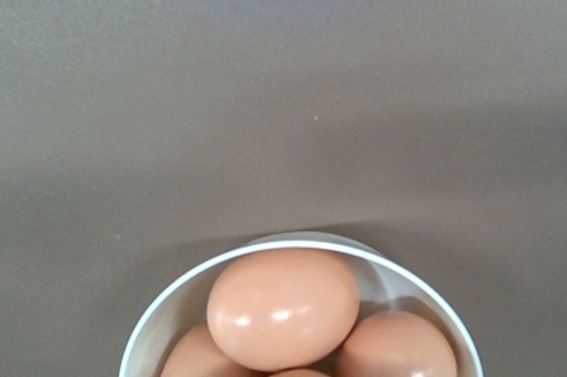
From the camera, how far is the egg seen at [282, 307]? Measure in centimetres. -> 16.2 cm
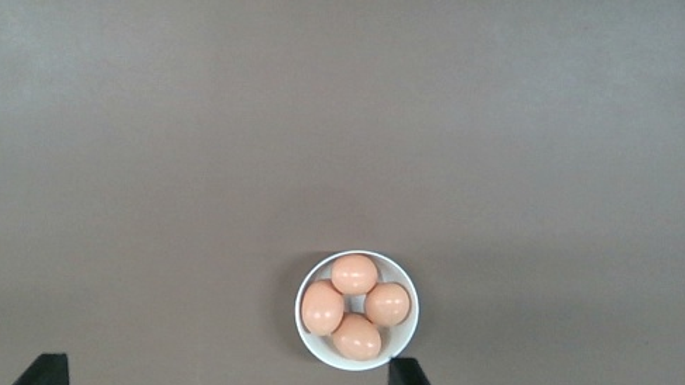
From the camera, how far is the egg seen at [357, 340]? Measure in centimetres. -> 52.1 cm
